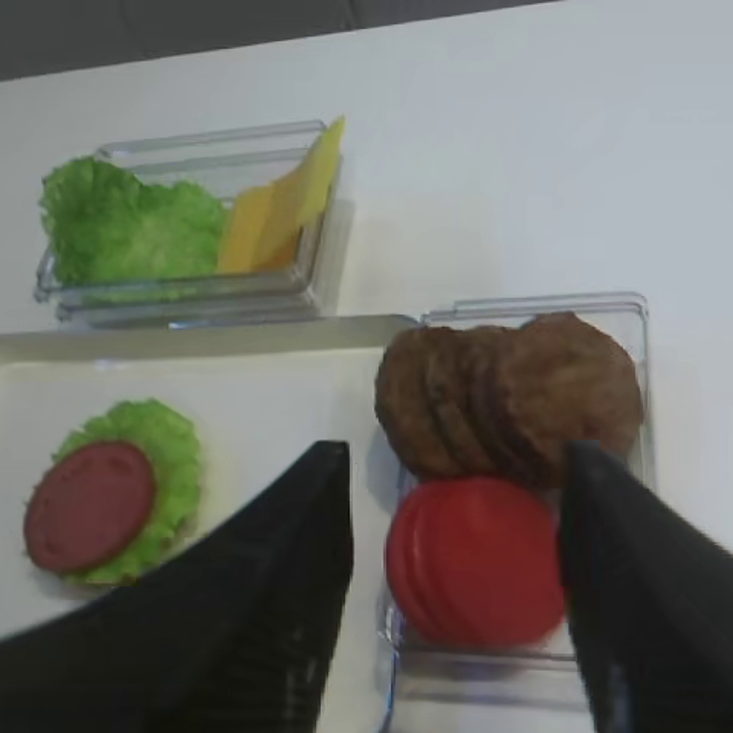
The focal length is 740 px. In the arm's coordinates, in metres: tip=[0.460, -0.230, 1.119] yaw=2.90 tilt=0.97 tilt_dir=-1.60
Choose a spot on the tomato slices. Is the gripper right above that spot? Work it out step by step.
Tomato slices: at (478, 559)
Spot straight below the gripper: (632, 708)
Error right in the image: about -0.059 m
Error up in the image: about 0.059 m
Image right, in the arm's axes = (cos(yaw), sin(yaw)) = (cos(2.90), sin(2.90)) = (-0.971, 0.239)
Image up, in the arm's axes = (-sin(yaw), cos(yaw)) = (-0.239, -0.971)
Move = error right * image right + error up * image up = -0.059 * (-0.971, 0.239) + 0.059 * (-0.239, -0.971) = (0.043, -0.071) m
New position = tip + move = (0.460, -0.230) + (0.043, -0.071) = (0.503, -0.301) m
Length of the move = sqrt(0.043^2 + (-0.071)^2) = 0.083 m
Lined up (within 0.02 m)? 0.083 >= 0.02, so no
